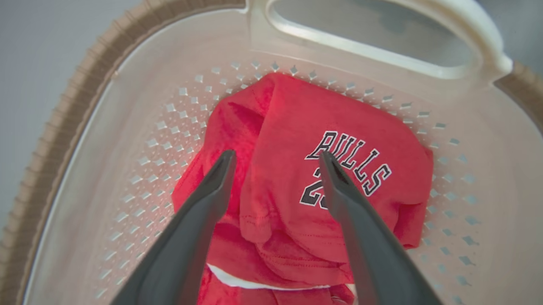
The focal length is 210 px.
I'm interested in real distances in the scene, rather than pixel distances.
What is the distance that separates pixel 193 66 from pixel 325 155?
3.33 inches

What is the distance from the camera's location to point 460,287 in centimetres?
12.9

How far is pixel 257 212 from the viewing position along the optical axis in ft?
0.476

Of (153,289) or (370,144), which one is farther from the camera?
(370,144)

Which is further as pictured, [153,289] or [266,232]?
[266,232]

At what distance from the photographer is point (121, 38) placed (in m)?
0.080

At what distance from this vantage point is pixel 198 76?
0.400ft

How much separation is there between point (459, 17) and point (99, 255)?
7.84 inches

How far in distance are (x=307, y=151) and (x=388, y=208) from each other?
0.254ft

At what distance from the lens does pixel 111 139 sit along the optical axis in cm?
9.6

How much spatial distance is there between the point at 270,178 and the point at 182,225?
88mm

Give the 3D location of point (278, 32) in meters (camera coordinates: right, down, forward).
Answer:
(0.004, -0.058, 0.105)

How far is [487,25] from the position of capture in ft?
0.241

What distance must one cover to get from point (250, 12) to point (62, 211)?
121mm

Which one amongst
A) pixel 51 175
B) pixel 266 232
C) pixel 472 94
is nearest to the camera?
pixel 51 175

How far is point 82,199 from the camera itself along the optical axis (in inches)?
3.61

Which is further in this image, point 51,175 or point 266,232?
point 266,232

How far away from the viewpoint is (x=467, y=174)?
135 mm

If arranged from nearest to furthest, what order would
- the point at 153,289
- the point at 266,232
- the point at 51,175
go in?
the point at 153,289
the point at 51,175
the point at 266,232

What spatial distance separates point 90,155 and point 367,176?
0.169 m

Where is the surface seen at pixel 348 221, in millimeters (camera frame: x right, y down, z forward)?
(27, 26, 72)

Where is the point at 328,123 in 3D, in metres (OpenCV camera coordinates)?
(0.041, -0.016, 0.152)

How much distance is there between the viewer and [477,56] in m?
0.086
